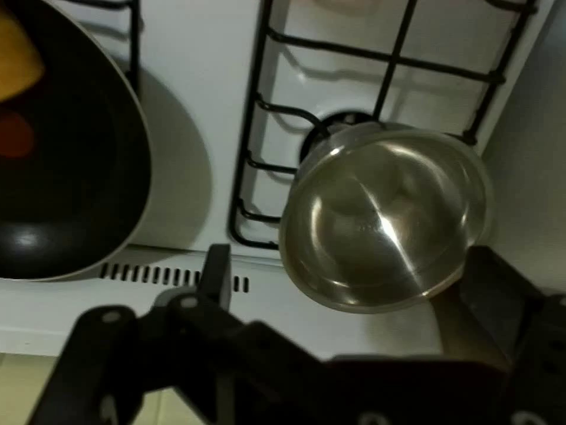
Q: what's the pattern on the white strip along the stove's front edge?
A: a row of short dark slots
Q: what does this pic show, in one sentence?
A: A black robot gripper at a white gas stove, with a metal pot on the right and a dark frying pan on the left.
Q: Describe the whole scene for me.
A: A white gas stove with black grates is seen from above, with a shiny metal pot tilted near the burner on the right and a dark frying pan on the left. Something yellow is partly visible in the frying pan at the image edge. Black gripper fingers reach in from the bottom, with one next to the pot's handle.
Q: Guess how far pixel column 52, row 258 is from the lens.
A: Roughly 16.0in from the viewpoint.
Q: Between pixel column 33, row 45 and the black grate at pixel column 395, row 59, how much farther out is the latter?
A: That's about 2.5in.
